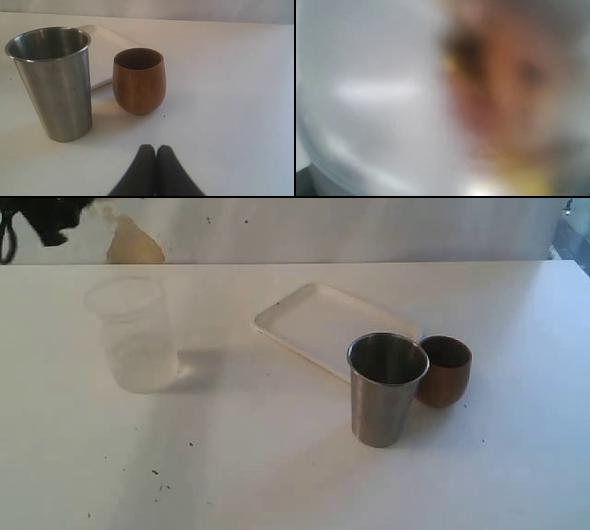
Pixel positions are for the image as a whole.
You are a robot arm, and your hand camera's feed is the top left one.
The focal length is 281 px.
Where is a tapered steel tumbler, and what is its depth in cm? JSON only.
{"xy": [56, 81], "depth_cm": 29.1}
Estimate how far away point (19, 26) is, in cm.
68.4
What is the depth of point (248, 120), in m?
0.383
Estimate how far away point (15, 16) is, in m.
0.737
